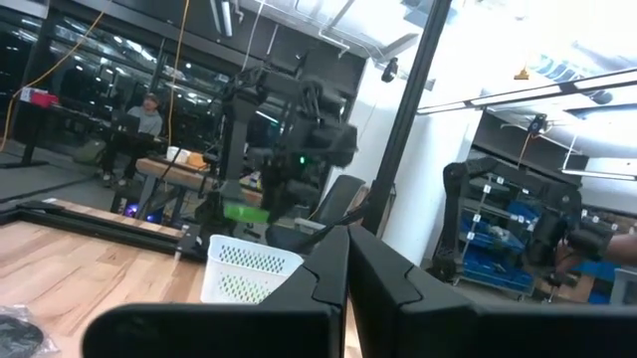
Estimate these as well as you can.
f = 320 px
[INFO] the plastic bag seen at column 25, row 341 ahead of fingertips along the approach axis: 17.3cm
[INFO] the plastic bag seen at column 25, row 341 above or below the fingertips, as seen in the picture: below
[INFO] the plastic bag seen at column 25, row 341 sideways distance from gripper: 33.6cm to the left
